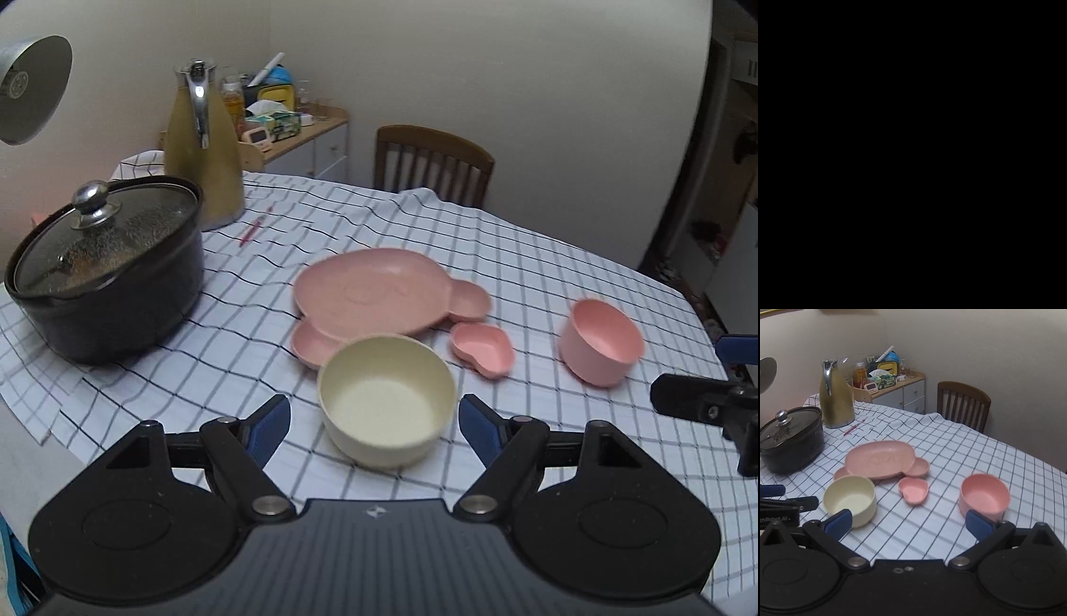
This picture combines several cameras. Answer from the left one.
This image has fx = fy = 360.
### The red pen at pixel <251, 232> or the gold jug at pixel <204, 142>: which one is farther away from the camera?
the red pen

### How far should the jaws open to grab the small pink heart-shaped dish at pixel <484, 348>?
79 mm

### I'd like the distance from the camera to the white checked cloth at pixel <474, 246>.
575 mm

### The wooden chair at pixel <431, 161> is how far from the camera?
1203 mm

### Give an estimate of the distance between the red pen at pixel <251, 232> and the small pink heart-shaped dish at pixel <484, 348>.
401 mm

